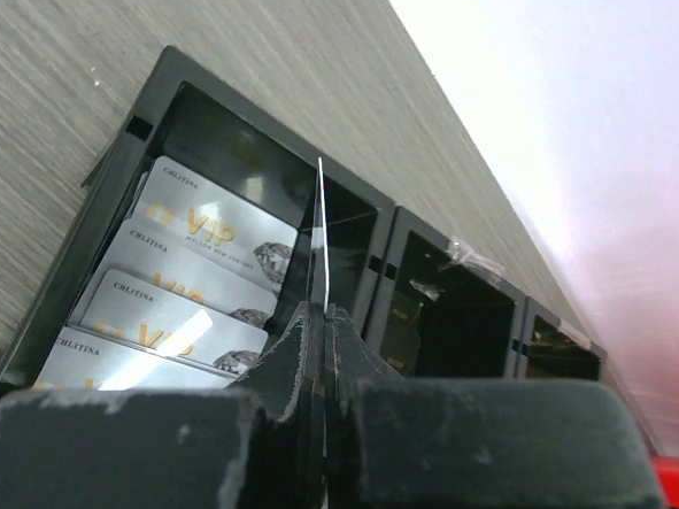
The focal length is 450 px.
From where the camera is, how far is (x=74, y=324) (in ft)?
0.606

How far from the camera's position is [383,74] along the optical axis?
1.093 feet

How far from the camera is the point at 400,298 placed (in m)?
0.312

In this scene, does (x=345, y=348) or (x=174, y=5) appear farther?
(x=174, y=5)

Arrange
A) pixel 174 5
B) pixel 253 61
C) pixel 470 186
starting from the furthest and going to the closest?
1. pixel 470 186
2. pixel 253 61
3. pixel 174 5

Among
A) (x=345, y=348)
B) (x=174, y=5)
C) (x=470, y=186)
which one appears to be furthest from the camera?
(x=470, y=186)

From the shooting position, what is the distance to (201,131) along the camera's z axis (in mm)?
190

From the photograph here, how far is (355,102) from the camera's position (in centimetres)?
31.3

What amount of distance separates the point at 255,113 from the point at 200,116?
0.91 inches

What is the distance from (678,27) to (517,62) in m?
0.099

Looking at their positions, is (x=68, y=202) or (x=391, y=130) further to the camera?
(x=391, y=130)

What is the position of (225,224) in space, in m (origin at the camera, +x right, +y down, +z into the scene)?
(-0.059, -0.015, 0.234)

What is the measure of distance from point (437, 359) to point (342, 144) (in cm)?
15.6

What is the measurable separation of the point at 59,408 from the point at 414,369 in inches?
11.50

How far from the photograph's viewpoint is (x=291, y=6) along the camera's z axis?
289mm

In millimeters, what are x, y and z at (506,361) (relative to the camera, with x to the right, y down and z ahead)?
(98, 63, 264)

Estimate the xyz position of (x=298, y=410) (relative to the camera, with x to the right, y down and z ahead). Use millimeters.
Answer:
(-6, 24, 68)

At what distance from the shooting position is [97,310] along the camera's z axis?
19.0cm

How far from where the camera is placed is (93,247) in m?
0.137

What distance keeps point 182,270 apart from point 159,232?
0.81 inches

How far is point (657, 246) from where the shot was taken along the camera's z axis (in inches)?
15.89

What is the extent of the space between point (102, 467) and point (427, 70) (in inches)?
15.06

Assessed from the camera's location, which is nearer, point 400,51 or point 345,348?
point 345,348
